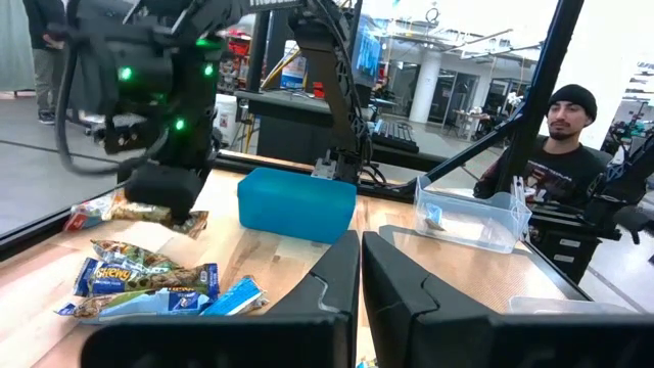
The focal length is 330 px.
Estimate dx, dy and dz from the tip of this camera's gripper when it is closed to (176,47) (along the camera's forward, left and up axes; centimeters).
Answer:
(18.7, 14.9, 14.6)

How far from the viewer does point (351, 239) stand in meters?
0.10

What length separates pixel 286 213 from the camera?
1.760 feet

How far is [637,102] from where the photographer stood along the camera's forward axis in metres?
3.30

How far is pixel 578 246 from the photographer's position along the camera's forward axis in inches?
39.01

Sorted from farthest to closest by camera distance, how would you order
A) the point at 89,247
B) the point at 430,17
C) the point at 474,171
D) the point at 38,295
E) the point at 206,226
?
the point at 430,17 → the point at 474,171 → the point at 206,226 → the point at 89,247 → the point at 38,295

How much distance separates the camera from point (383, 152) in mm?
1681

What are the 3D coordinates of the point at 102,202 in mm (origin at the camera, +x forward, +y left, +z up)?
(482, 333, -22)

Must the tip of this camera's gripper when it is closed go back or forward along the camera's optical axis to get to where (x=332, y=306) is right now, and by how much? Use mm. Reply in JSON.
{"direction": "back", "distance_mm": 49}

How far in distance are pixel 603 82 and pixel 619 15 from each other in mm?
593

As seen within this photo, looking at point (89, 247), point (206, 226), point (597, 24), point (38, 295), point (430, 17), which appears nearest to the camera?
point (38, 295)

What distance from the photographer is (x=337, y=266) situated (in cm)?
7.9

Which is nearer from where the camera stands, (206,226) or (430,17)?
(206,226)

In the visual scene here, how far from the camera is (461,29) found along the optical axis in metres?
3.90

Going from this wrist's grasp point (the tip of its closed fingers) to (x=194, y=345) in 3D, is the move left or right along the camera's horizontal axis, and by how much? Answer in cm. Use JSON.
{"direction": "left", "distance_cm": 2.5}

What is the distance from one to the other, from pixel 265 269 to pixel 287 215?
11.4cm

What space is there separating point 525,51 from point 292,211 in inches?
172.94

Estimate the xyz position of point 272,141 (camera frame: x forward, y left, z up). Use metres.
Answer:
(1.981, 0.342, 0.276)

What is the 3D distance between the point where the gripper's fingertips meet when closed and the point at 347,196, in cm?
48.3

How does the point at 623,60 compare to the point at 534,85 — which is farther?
the point at 623,60

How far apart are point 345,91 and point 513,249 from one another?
45.8 centimetres

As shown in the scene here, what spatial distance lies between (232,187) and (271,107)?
1043 millimetres

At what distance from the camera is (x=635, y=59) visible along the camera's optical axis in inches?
125.23

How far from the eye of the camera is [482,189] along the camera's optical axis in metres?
0.95

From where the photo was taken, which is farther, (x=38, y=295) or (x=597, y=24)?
(x=597, y=24)

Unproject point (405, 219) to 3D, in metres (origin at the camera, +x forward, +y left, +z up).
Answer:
(0.733, -0.167, -0.070)

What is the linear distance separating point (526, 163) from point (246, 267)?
76.6 centimetres
